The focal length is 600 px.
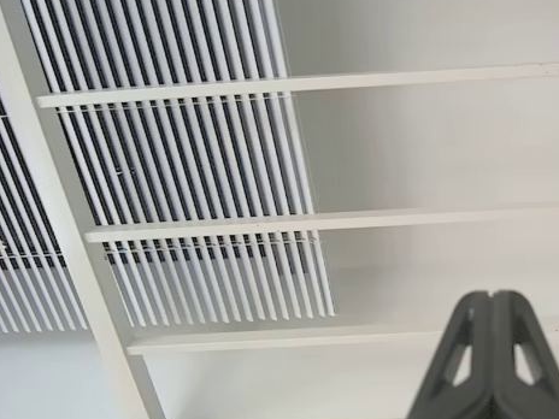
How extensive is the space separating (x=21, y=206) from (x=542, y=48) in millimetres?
944

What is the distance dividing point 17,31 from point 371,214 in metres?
0.500

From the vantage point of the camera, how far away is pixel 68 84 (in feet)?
3.139

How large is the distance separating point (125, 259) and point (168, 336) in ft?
0.477

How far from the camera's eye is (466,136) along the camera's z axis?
38.82 inches

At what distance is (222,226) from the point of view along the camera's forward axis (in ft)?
3.184

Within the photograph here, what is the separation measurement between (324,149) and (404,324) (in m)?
0.331

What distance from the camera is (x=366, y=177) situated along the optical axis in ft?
3.483

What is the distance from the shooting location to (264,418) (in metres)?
1.131

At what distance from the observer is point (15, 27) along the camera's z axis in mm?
901

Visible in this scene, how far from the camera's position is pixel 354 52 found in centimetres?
98.0

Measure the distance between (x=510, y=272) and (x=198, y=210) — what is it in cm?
54.2

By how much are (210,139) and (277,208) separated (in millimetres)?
139

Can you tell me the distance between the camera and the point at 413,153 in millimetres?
1022

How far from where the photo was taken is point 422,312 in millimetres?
1083

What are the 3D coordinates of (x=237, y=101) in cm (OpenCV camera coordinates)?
(-5.0, -15.0, 91.1)

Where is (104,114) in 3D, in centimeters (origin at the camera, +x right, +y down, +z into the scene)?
(-22.8, -12.8, 95.3)

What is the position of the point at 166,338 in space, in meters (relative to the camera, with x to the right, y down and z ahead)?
(-0.181, 0.221, 1.102)
